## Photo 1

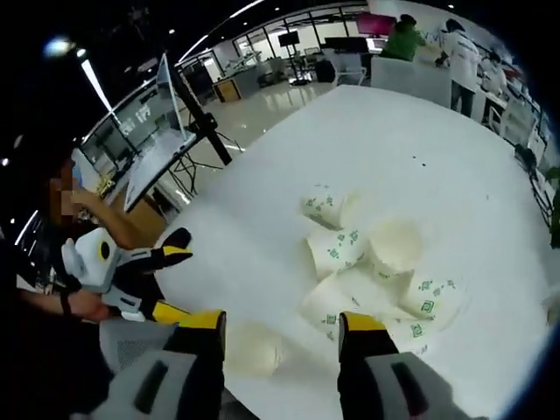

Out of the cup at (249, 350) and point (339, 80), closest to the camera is the cup at (249, 350).
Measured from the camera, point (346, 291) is 20 centimeters away.
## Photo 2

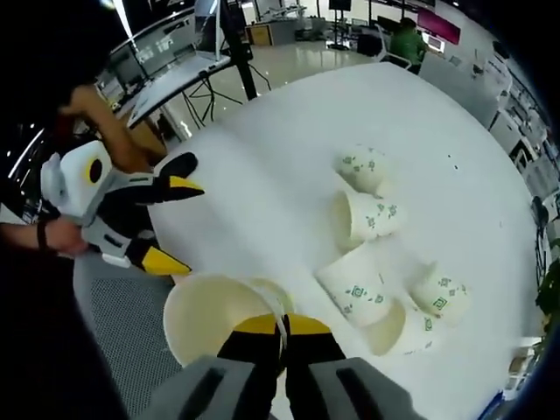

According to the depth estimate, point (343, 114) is 36 centimeters from the camera.
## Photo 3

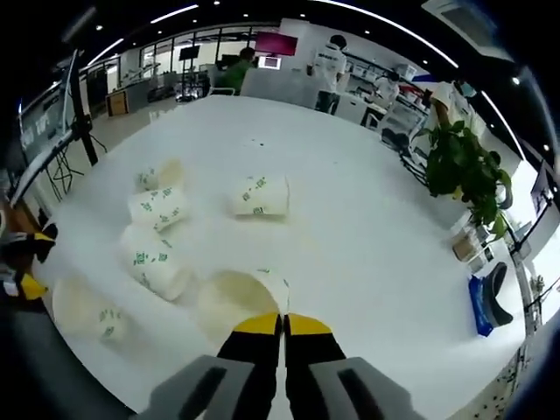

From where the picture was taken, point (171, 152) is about 39 centimeters away.
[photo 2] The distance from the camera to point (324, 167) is 30 centimeters.
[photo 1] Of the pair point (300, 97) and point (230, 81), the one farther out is point (230, 81).
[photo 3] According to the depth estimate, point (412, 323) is 21 centimeters from the camera.
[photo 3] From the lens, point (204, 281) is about 21 centimeters away.
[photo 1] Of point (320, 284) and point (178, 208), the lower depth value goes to point (320, 284).
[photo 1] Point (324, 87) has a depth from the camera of 279 centimeters.
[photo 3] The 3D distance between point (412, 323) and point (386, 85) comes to 400 centimeters.
